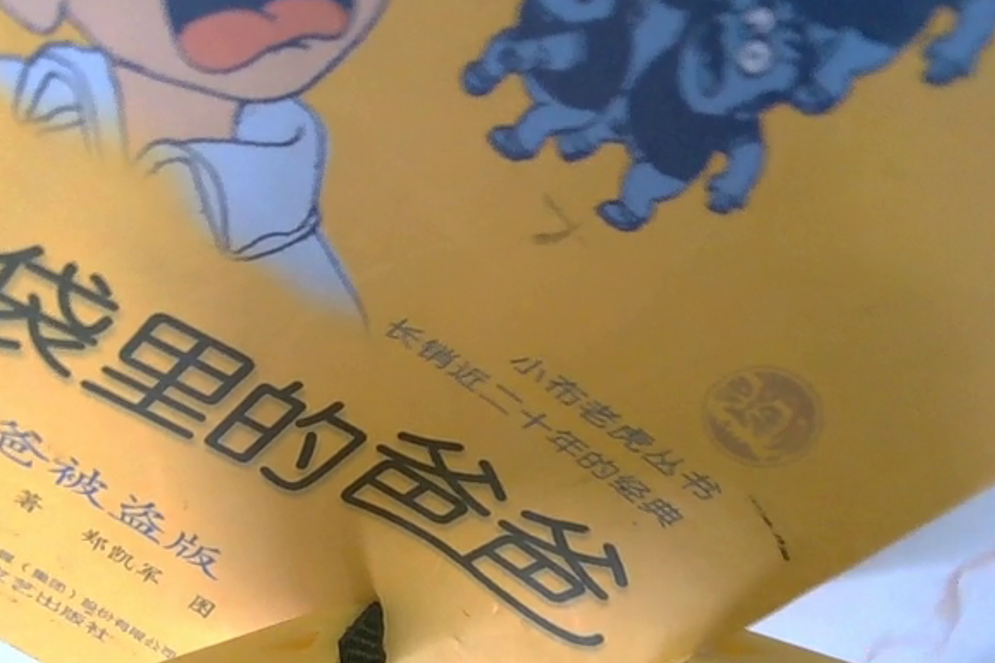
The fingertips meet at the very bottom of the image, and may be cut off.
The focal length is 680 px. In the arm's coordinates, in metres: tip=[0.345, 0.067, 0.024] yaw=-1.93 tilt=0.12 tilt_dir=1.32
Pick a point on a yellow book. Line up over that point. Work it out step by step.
Yellow book: pixel (508, 245)
Where the gripper would land: (512, 639)
Gap right in the picture ≈ 0.000 m
Gap up in the picture ≈ 0.058 m
Picture right, in the arm's axes = (cos(yaw), sin(yaw)) = (cos(-1.93), sin(-1.93)) = (-0.352, -0.936)
Picture up, in the arm's axes = (-sin(yaw), cos(yaw)) = (0.936, -0.352)
Move = gap right × picture right + gap up × picture up = 0.000 × (-0.352, -0.936) + 0.058 × (0.936, -0.352) = (0.054, -0.020) m
Target = tip + move = (0.345, 0.067) + (0.054, -0.020) = (0.399, 0.047) m
Distance to move = √(0.054² + (-0.020)²) = 0.058 m
Lined up before the move (within 0.02 m)? 0.058 ≥ 0.02, so no
